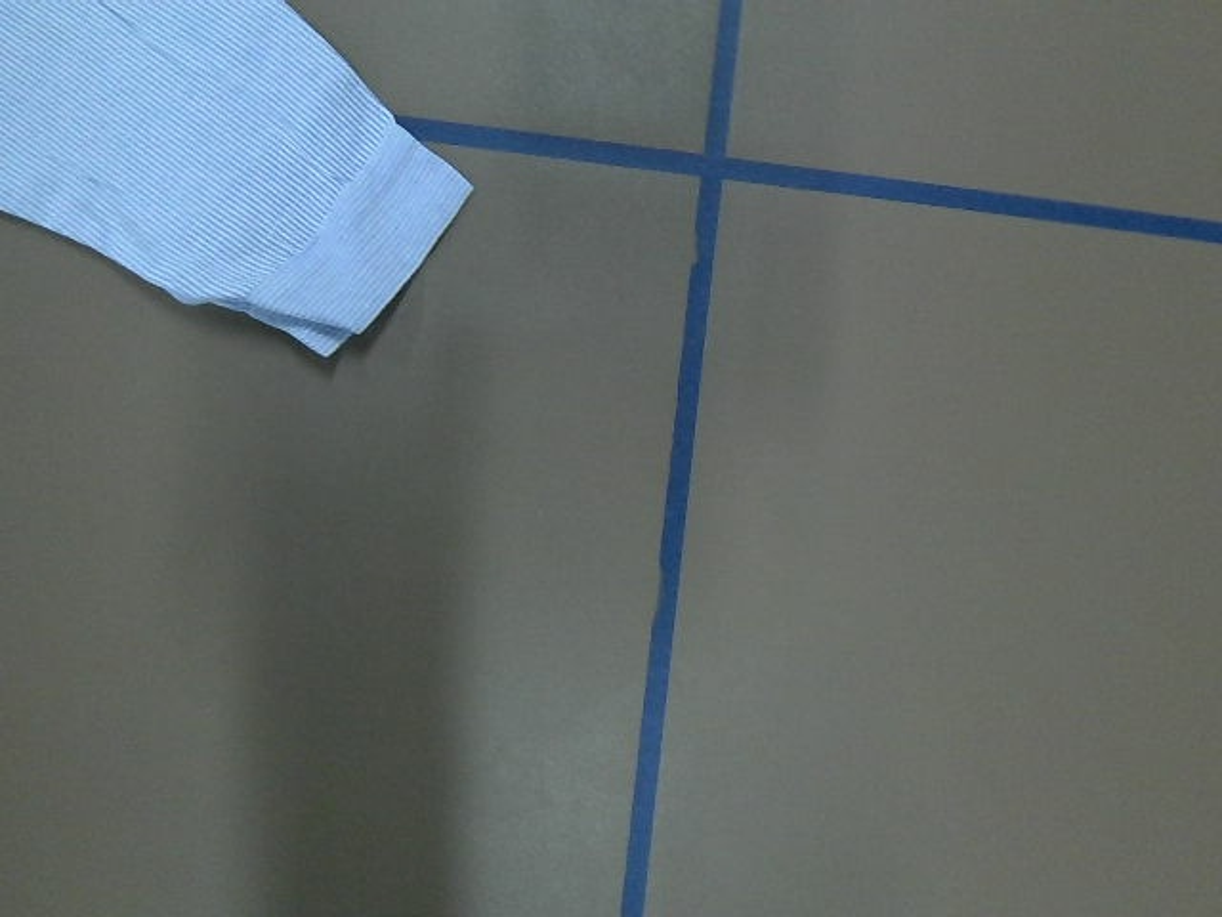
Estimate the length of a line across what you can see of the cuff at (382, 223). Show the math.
Physical size ≈ 9.8 cm
Endpoints: (292, 328), (438, 159)
Size in pixels = sqrt((438 - 292)^2 + (328 - 159)^2) = 223 px
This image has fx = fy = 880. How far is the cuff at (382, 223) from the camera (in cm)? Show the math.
Distance from the camera = focal length * physical size / size in pixels = 880 * 9.8 / 223 = 38.7 cm
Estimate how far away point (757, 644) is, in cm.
39.4
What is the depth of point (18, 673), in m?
0.38
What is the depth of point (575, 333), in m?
0.39
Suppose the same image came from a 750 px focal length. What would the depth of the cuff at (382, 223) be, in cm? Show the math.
Distance from the camera = focal length * physical size / size in pixels = 750 * 9.8 / 223 = 33.0 cm
